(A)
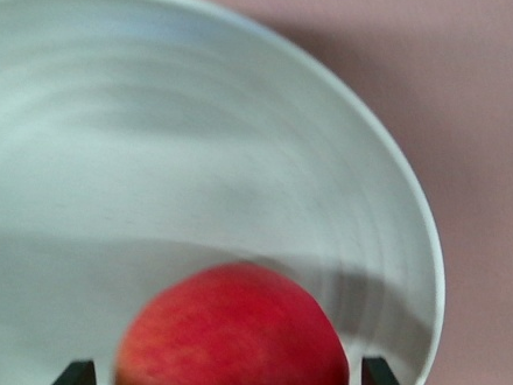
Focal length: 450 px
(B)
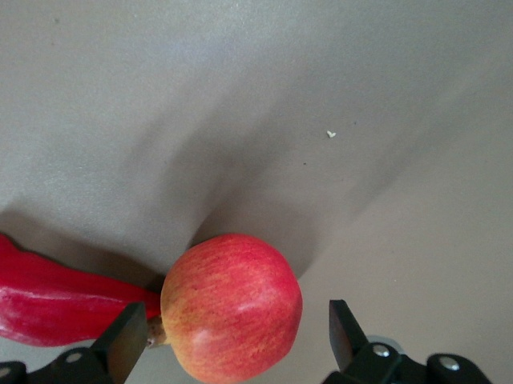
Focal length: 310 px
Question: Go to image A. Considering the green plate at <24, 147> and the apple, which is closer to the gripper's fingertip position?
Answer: The apple

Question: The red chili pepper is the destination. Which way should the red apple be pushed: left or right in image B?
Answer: Left

